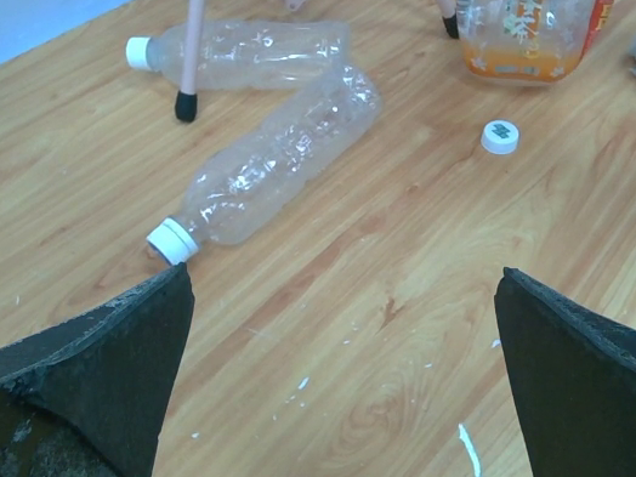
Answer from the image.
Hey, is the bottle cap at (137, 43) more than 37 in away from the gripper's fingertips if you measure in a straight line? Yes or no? no
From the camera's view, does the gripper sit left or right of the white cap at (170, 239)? right
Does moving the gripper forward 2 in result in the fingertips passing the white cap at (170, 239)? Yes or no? no
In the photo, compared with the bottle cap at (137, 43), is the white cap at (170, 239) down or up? down
